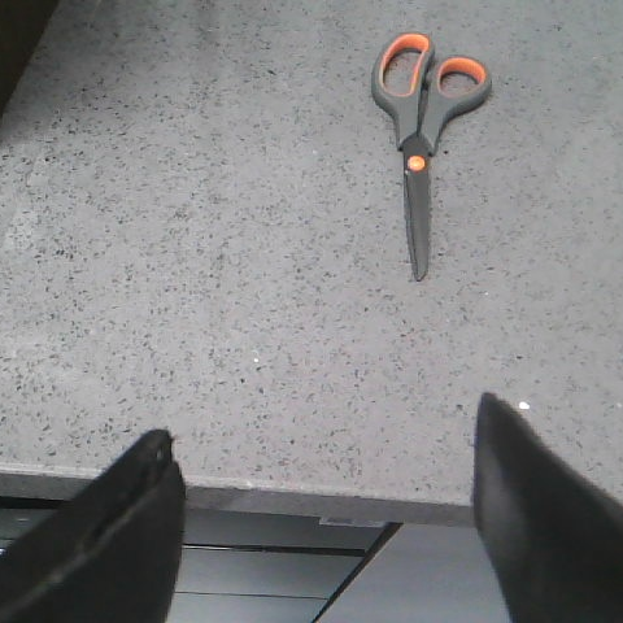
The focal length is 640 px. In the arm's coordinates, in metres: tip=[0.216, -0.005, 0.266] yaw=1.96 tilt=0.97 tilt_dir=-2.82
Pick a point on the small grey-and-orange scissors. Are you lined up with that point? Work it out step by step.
Small grey-and-orange scissors: pixel (423, 136)
Where the gripper would land, going straight down: (296, 616)
Error right in the image ≈ 0.074 m
Error up in the image ≈ 0.265 m
Image right, in the arm's axes = (cos(yaw), sin(yaw)) = (cos(1.96), sin(1.96)) = (-0.379, 0.925)
Image up, in the arm's axes = (-sin(yaw), cos(yaw)) = (-0.925, -0.379)
Move = error right × image right + error up × image up = 0.074 × (-0.379, 0.925) + 0.265 × (-0.925, -0.379) = (-0.273, -0.032) m
Goal = tip + move = (0.216, -0.005) + (-0.273, -0.032) = (-0.057, -0.037) m
Length of the move = √((-0.273)² + (-0.032)²) = 0.275 m
Lined up (within 0.02 m)? 0.275 ≥ 0.02, so no
